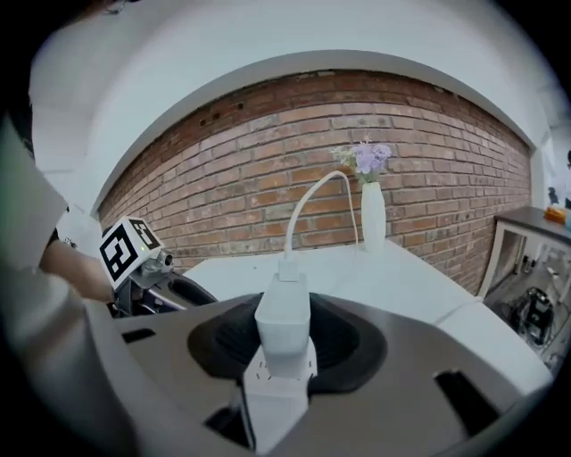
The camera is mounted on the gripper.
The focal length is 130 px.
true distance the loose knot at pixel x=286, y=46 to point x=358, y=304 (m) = Can't see any loose knot.
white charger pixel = x=284, y=315
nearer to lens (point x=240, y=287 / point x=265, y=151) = point x=240, y=287
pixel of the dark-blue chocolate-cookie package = Not visible.
